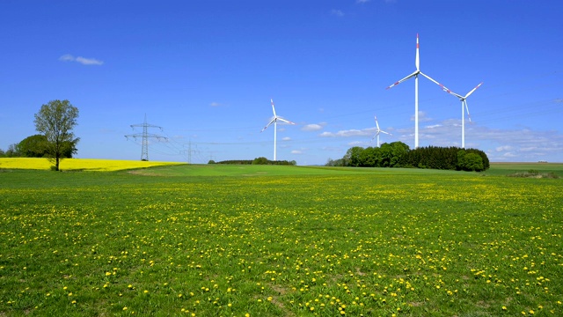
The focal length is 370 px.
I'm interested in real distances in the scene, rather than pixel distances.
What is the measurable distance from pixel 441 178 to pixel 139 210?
55336 mm

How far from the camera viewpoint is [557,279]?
989 centimetres

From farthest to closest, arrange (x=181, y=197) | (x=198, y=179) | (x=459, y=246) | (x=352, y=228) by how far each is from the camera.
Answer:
(x=198, y=179), (x=181, y=197), (x=352, y=228), (x=459, y=246)

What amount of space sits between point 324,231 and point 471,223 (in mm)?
7753

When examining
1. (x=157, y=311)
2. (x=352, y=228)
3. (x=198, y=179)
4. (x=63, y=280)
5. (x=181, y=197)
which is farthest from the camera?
(x=198, y=179)

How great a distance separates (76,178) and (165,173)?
21990 mm

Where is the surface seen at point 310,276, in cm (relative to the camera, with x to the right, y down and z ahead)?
(80, 329, 1047)

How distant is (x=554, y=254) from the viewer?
12383 mm

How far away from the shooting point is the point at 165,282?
10000 millimetres

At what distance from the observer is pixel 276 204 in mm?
26297

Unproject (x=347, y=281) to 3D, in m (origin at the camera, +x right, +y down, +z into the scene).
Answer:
(1.76, 3.30, 10.06)

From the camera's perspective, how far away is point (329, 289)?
369 inches

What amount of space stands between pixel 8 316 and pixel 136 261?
168 inches

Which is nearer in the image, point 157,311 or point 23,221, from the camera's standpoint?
point 157,311

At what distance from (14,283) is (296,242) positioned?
8.86 metres

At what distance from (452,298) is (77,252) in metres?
11.9

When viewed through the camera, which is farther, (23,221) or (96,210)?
(96,210)

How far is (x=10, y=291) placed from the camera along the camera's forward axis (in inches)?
364

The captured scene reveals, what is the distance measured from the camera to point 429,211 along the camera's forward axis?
892 inches

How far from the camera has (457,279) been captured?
10070 mm

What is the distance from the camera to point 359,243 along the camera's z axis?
14352mm

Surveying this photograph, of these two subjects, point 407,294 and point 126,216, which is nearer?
point 407,294

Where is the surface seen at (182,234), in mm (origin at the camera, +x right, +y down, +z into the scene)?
(-4231, 3253, 16000)
